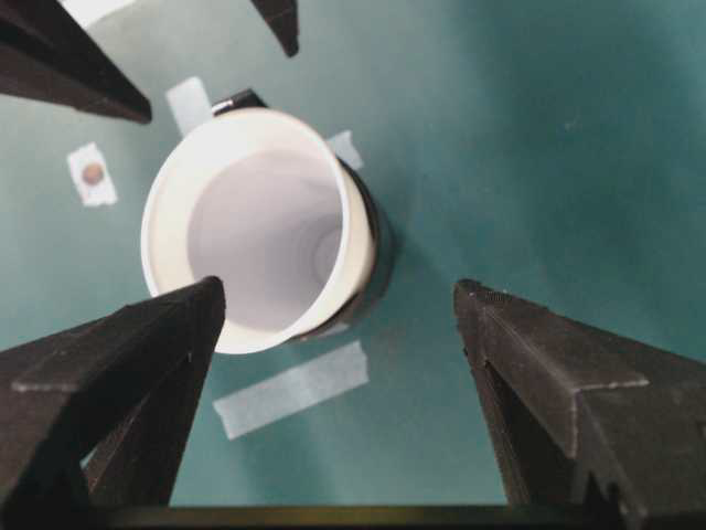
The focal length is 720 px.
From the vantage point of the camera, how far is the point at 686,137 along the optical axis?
293mm

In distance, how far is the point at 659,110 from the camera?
29.5 centimetres

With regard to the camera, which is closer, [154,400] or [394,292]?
[154,400]

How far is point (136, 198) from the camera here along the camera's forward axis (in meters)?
0.326

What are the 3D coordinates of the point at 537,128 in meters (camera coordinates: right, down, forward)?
(0.080, -0.062, 0.302)

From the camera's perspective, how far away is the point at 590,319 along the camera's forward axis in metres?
0.294

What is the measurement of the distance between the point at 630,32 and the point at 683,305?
115mm

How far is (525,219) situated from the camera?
30.1 centimetres

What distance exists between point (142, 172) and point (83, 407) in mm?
252

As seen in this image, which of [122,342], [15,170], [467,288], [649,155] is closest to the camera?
[122,342]

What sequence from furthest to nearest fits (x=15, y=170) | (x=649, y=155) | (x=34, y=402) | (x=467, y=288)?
(x=15, y=170), (x=649, y=155), (x=467, y=288), (x=34, y=402)

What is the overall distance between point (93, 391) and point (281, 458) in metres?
0.227

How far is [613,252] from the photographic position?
0.294m

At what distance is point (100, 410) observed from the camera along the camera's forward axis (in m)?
0.095

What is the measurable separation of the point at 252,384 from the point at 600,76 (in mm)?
198

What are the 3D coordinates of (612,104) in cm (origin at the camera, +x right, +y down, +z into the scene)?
(11.0, -7.1, 29.7)

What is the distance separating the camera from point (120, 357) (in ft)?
0.334

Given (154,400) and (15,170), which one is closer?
(154,400)

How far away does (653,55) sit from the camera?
296mm

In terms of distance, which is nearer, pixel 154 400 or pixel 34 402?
pixel 34 402

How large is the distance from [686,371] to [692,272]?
21.6 centimetres

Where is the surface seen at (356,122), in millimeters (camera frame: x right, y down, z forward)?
(4, -67, 313)

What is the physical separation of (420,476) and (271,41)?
20.0 centimetres
